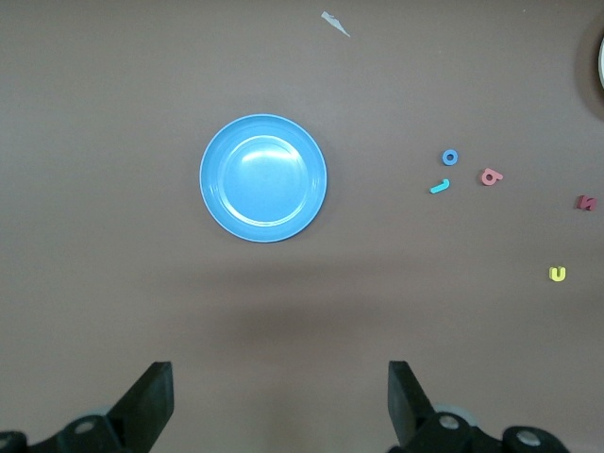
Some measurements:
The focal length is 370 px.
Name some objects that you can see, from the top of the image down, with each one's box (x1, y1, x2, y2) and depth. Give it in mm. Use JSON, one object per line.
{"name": "blue plate", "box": [200, 114, 327, 243], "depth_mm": 589}
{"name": "pink letter", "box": [481, 168, 503, 186], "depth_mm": 599}
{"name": "pink letter", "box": [577, 195, 597, 210], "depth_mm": 604}
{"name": "yellow letter U", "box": [549, 266, 566, 282], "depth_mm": 624}

